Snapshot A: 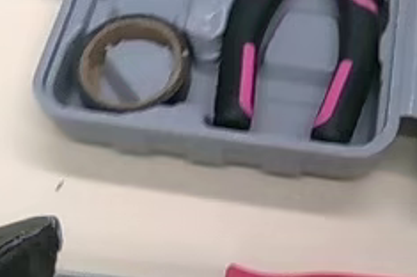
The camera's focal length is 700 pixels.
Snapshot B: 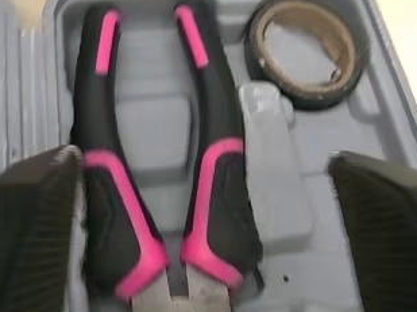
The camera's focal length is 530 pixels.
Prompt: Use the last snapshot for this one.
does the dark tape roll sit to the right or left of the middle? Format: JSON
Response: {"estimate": "right"}

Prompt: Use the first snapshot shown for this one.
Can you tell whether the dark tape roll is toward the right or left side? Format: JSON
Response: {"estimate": "left"}

